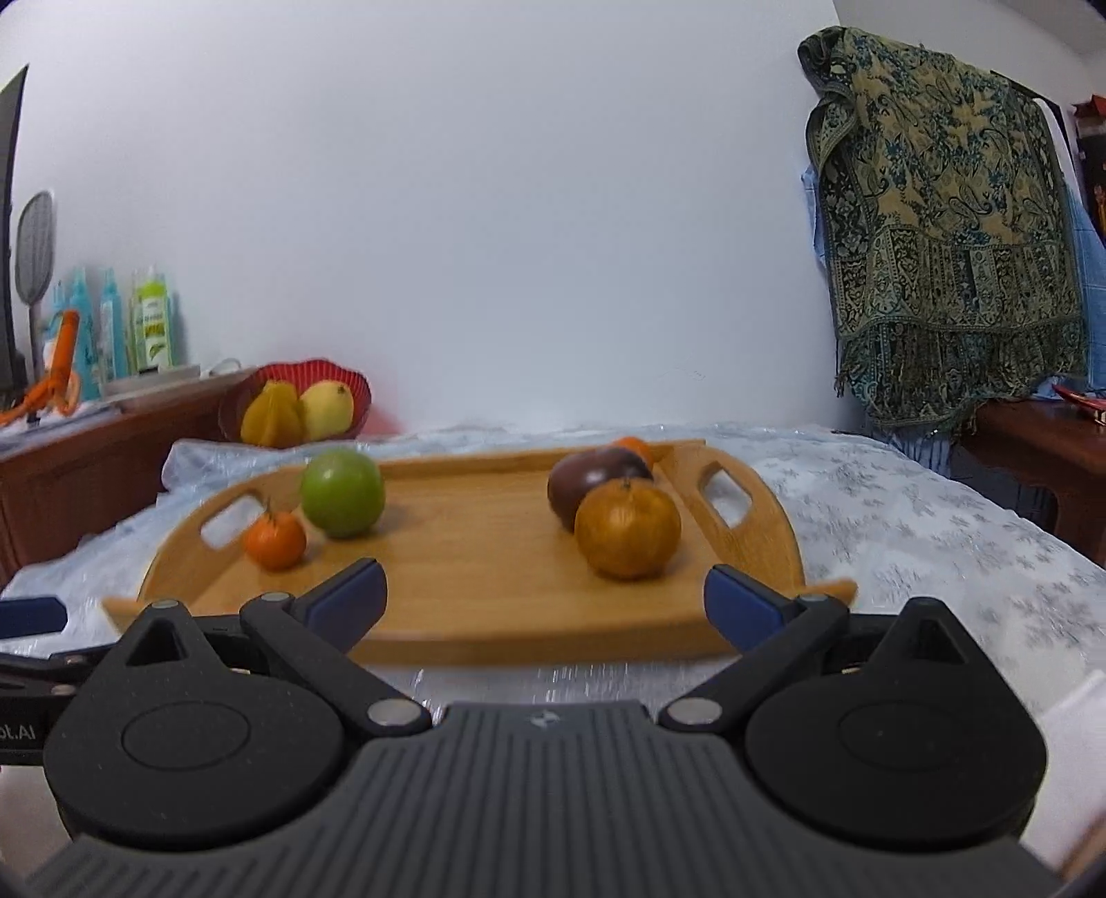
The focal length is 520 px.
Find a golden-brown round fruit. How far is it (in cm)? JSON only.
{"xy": [628, 522], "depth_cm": 24.0}
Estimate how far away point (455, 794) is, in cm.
4.3
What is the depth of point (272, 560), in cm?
27.1
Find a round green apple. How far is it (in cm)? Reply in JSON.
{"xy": [343, 484], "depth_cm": 30.6}
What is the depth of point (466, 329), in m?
0.758
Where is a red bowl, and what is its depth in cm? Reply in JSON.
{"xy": [240, 394], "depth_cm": 64.1}
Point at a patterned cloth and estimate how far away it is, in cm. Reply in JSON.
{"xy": [954, 294], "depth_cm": 57.1}
